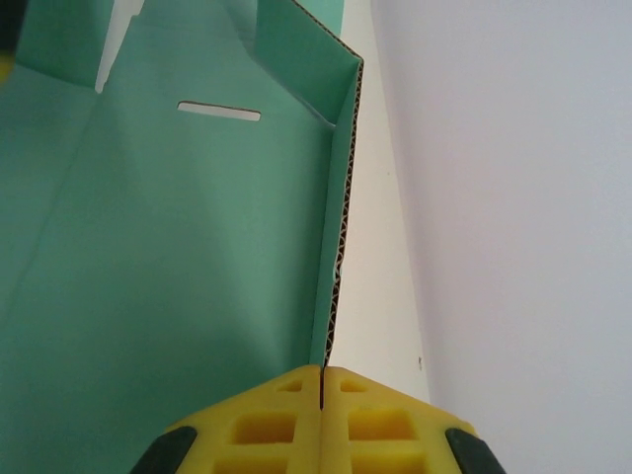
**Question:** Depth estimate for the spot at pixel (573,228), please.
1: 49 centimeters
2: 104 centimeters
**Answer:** 1

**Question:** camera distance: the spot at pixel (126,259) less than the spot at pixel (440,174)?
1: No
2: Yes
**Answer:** 2

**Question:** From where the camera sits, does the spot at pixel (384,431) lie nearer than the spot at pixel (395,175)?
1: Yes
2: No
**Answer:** 1

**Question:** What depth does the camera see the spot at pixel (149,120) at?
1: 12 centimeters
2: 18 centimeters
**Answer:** 2

